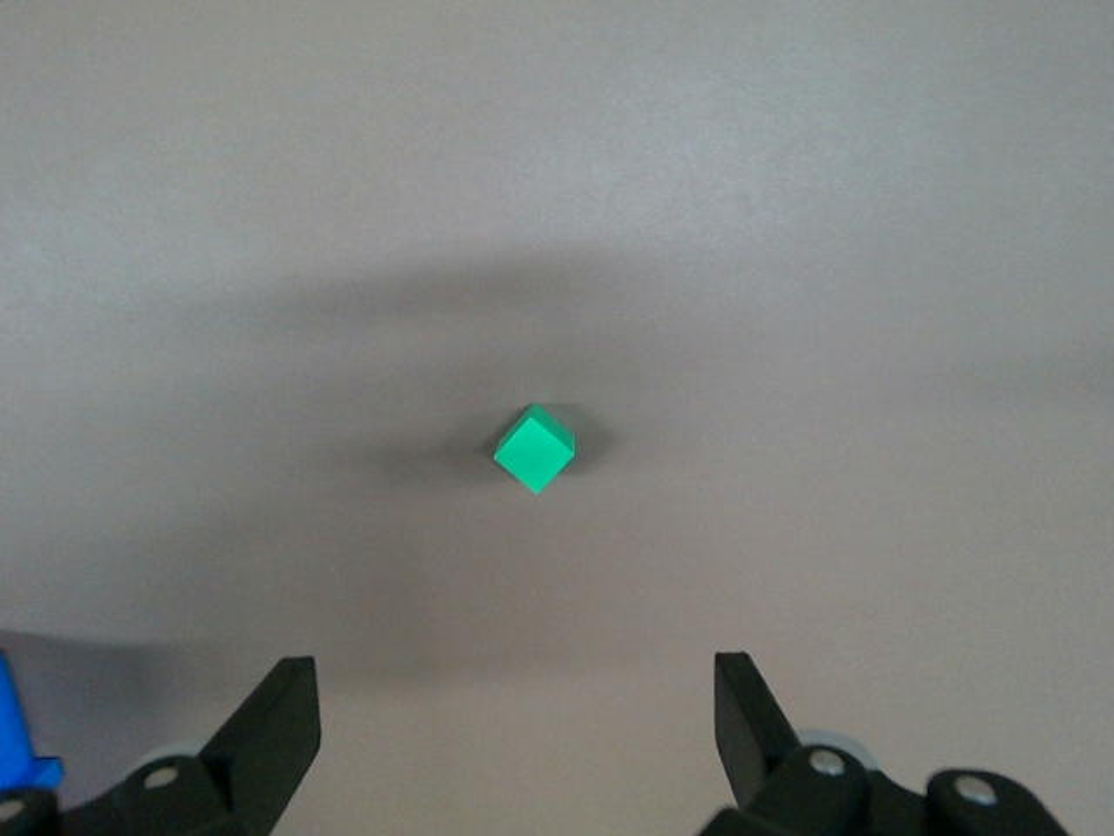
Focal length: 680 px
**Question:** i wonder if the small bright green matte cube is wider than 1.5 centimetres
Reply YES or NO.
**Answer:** YES

